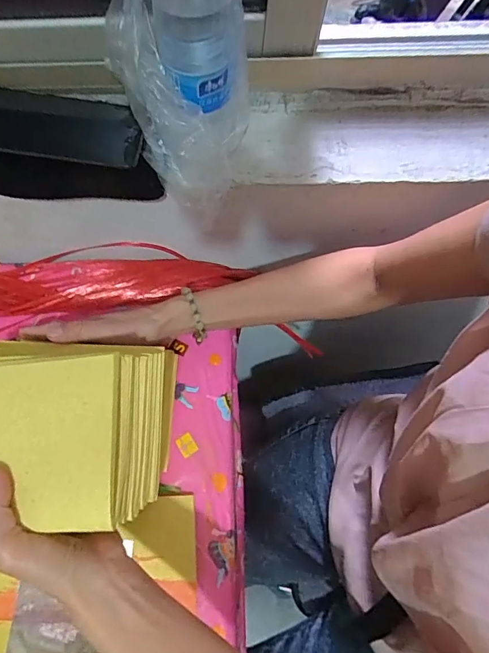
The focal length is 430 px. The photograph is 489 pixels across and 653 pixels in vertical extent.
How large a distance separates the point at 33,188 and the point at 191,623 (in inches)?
15.11

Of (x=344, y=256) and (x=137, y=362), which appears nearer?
(x=137, y=362)

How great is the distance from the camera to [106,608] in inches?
11.29

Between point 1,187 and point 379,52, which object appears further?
point 379,52

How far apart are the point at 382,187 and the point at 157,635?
0.419 metres

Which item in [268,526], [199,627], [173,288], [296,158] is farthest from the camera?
[268,526]

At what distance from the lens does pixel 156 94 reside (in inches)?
13.07

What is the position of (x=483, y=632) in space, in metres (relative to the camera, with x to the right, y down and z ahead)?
(0.116, 0.149, 0.245)

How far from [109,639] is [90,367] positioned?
16.9 cm

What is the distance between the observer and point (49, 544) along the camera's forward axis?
11.29 inches

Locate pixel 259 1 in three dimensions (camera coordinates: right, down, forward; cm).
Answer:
(1.4, -29.6, 36.1)

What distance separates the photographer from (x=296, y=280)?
1.445 ft

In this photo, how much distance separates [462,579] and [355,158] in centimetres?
35.7

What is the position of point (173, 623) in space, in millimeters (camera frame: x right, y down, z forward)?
(-48, 192, 299)

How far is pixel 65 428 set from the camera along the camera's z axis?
0.302m

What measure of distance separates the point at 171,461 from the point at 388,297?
0.276 m

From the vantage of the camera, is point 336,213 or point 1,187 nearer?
point 1,187

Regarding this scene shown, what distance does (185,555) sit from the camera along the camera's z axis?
0.419 metres

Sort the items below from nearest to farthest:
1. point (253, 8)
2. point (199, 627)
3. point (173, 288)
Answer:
1. point (199, 627)
2. point (253, 8)
3. point (173, 288)

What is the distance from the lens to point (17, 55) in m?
0.371

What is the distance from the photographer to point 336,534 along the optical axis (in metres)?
0.522

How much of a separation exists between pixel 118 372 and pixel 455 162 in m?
0.391

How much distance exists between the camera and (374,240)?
53.3 cm
